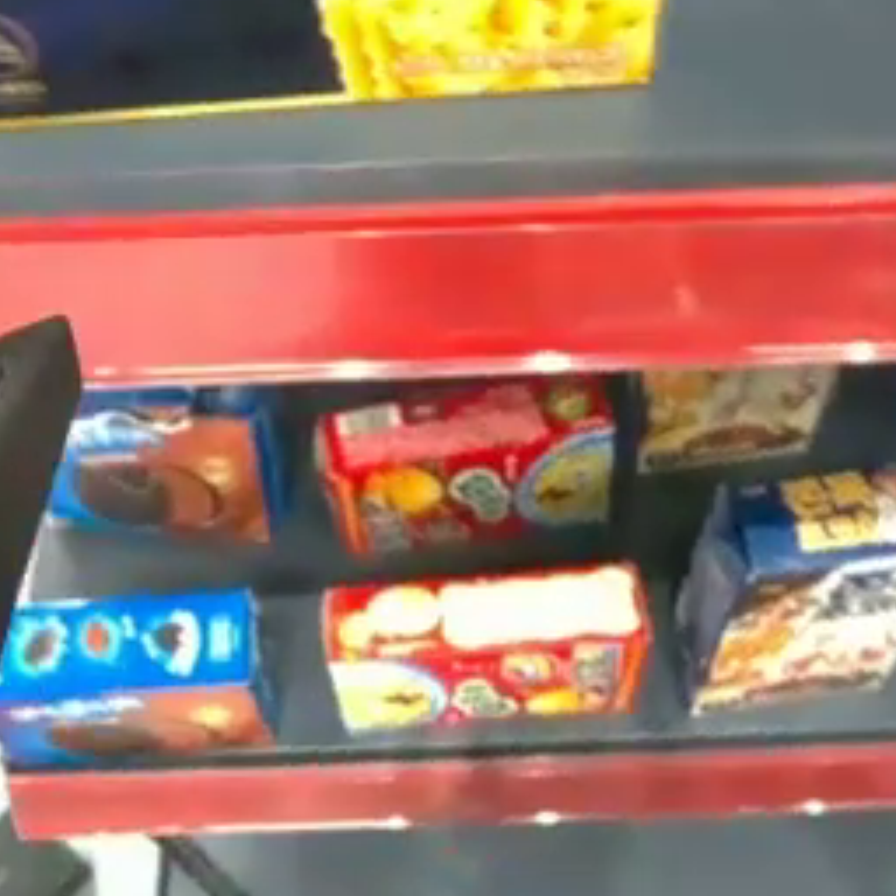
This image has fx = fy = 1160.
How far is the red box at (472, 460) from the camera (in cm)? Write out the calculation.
Real span ≈ 14.2 cm
Edge pixels: (326, 480), (611, 443)
Apparent span = √((611 - 326)² + (480 - 443)²) = 287 px
Distance = focal length × real span / apparent span = 1160 × 14.2 / 287 = 57.4 cm
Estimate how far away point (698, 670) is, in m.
0.560
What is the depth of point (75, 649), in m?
0.525
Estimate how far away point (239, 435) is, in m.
0.549
